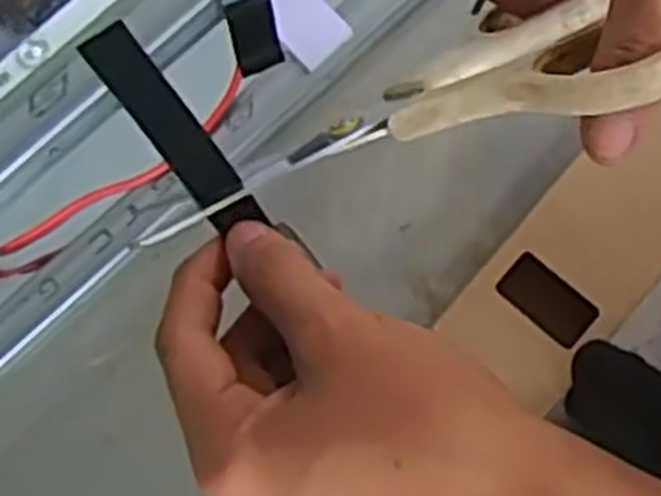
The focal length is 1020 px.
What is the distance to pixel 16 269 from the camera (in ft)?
1.41

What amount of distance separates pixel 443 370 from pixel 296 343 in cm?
4.3

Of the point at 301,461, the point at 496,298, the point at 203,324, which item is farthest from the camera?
the point at 496,298

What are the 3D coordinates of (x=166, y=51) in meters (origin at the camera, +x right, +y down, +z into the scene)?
(-0.050, -0.060, 0.314)

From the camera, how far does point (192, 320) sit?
0.30 meters

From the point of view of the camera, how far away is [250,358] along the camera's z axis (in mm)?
310

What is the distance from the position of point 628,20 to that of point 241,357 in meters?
0.15

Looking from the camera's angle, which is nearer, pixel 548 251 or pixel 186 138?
pixel 186 138

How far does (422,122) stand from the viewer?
0.29 meters

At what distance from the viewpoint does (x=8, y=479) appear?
17.30 inches

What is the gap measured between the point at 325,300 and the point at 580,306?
169 mm

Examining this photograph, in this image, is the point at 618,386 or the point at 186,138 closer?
the point at 186,138

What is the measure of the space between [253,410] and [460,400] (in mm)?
58

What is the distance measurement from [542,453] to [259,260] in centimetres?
10.3

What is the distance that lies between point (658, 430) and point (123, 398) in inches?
8.73

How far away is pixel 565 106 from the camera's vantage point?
0.27m

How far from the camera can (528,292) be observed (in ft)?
1.37

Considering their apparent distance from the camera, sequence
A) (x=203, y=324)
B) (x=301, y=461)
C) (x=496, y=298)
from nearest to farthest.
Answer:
1. (x=301, y=461)
2. (x=203, y=324)
3. (x=496, y=298)

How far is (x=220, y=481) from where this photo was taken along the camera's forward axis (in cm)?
27.0

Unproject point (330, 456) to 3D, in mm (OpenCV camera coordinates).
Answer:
(0, 52, 255)

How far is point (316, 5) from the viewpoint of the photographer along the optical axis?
0.44 meters

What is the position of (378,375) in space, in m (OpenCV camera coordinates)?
(0.012, 0.032, 0.259)

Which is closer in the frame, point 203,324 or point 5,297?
point 203,324
